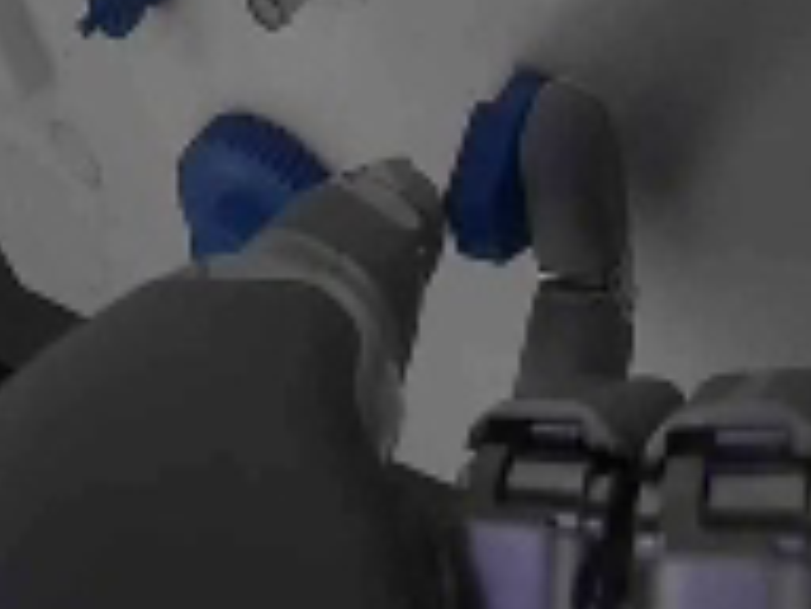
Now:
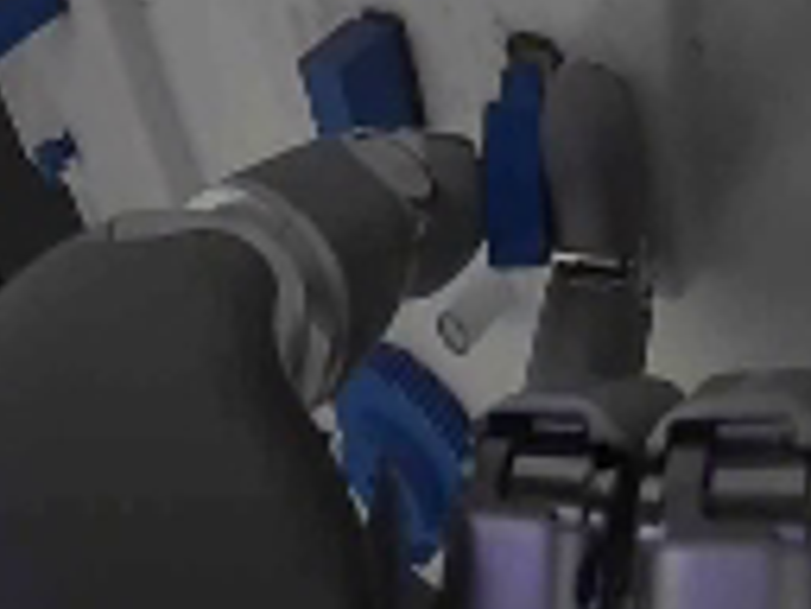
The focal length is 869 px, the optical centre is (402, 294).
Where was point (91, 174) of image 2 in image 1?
out of view
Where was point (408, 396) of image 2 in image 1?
[247, 150]
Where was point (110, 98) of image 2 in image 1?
out of view
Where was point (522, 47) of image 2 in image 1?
out of view
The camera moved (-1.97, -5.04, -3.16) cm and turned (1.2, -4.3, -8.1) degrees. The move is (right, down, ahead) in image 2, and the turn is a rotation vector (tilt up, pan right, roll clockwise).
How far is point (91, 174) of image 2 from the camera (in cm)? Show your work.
Match in image 1: out of view, so can't triangulate
Depth by eye ≈ 34.1 cm
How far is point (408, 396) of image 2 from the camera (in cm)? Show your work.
Match in image 1: (247, 150)
Lens distortion: too large to triangulate
Depth by eye ≈ 24.1 cm
